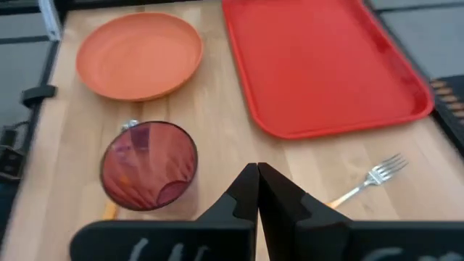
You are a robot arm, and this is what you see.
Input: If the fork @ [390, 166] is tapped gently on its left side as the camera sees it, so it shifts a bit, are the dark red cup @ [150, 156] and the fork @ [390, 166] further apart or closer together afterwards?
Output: further apart
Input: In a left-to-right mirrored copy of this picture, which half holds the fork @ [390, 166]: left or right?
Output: left
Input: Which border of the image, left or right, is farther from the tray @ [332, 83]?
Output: left
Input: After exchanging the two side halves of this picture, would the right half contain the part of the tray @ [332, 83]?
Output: no
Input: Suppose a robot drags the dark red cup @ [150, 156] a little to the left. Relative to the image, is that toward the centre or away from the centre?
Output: away from the centre
